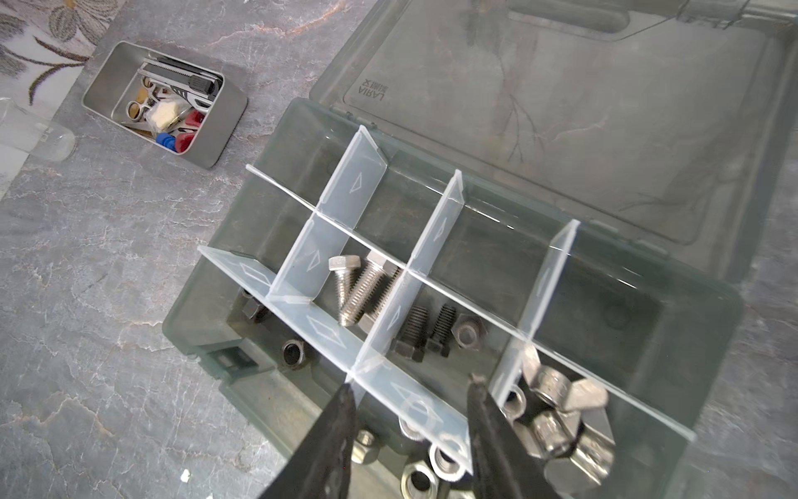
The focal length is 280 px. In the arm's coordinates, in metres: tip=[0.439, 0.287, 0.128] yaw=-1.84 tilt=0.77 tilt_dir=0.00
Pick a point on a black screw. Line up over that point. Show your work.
Black screw: pixel (408, 344)
Going straight down, the gripper lands at: (446, 364)
Gap right in the picture ≈ -0.022 m
Gap up in the picture ≈ 0.014 m
Picture right, in the arm's axes = (cos(yaw), sin(yaw)) = (cos(-1.84), sin(-1.84)) = (-0.266, -0.964)
Picture up, in the arm's axes = (-sin(yaw), cos(yaw)) = (0.964, -0.266)
Move = gap right * picture right + gap up * picture up = -0.022 * (-0.266, -0.964) + 0.014 * (0.964, -0.266) = (0.019, 0.017) m
Target = tip + move = (0.439, 0.287) + (0.019, 0.017) = (0.458, 0.304) m
Distance to move = sqrt(0.019^2 + 0.017^2) = 0.025 m
Lined up already (within 0.02 m)? 0.025 >= 0.02, so no
